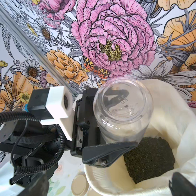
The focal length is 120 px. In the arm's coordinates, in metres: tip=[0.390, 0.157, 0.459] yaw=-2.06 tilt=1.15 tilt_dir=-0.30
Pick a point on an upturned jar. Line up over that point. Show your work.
Upturned jar: at (122, 110)
Where the gripper would land: (144, 194)
Gap right in the image ~ 0.005 m, after correcting for the viewing angle (in raw pixels, the point is left of the landing spot)
Gap up in the image ~ 0.078 m
Image right, in the arm's axes = (cos(yaw), sin(yaw)) = (cos(-2.06), sin(-2.06)) = (-0.470, -0.883)
Image up, in the arm's axes = (-sin(yaw), cos(yaw)) = (0.883, -0.470)
Move = gap right * image right + gap up * image up = 0.005 * (-0.470, -0.883) + 0.078 * (0.883, -0.470) = (0.067, -0.041) m
Target = tip + move = (0.390, 0.157) + (0.067, -0.041) = (0.457, 0.116) m
Length of the move = sqrt(0.067**2 + (-0.041)**2) = 0.079 m
Lined up before moving (within 0.02 m)? 0.079 >= 0.02, so no
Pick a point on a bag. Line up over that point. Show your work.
Bag: at (190, 145)
Where the gripper would land: (144, 194)
Gap right in the image ~ 0.095 m
Gap up in the image ~ 0.074 m
Image right, in the arm's axes = (cos(yaw), sin(yaw)) = (cos(-2.06), sin(-2.06)) = (-0.470, -0.883)
Image up, in the arm's axes = (-sin(yaw), cos(yaw)) = (0.883, -0.470)
Move = gap right * image right + gap up * image up = 0.095 * (-0.470, -0.883) + 0.074 * (0.883, -0.470) = (0.021, -0.119) m
Target = tip + move = (0.390, 0.157) + (0.021, -0.119) = (0.411, 0.038) m
Length of the move = sqrt(0.021**2 + (-0.119)**2) = 0.121 m
Lined up before moving (within 0.02 m)? 0.121 >= 0.02, so no
